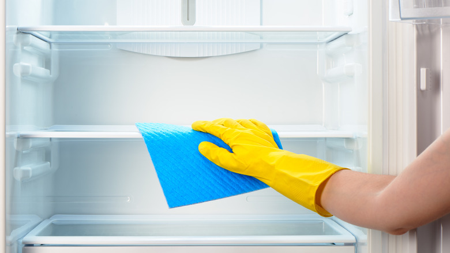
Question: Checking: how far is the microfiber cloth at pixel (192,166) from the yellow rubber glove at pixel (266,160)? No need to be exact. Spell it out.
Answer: One hundred ten millimetres

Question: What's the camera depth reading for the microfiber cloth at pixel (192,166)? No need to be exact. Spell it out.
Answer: Eight hundred twenty-three millimetres

